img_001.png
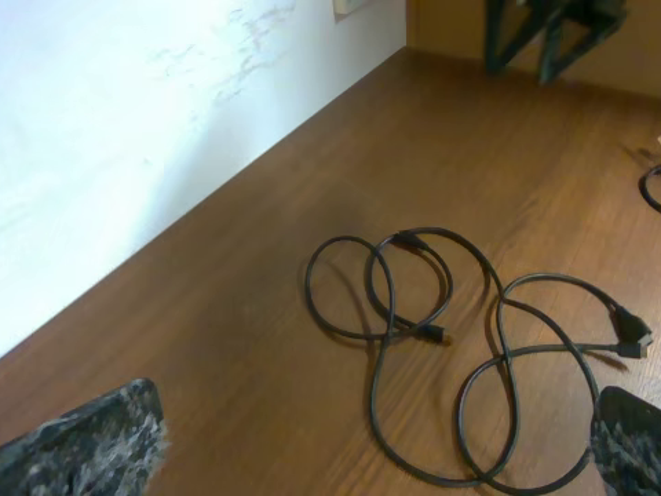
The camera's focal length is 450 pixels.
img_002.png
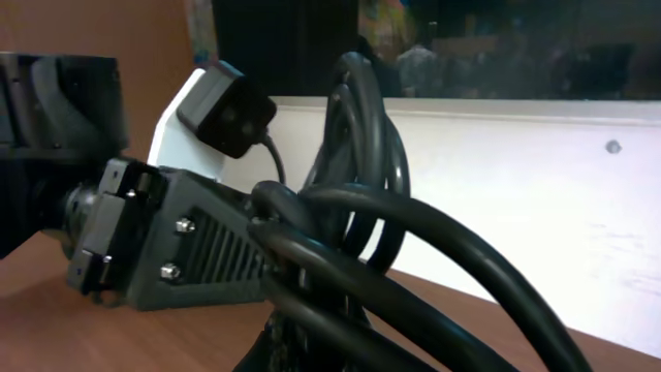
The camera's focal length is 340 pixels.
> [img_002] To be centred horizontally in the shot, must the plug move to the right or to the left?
right
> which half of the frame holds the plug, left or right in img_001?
right
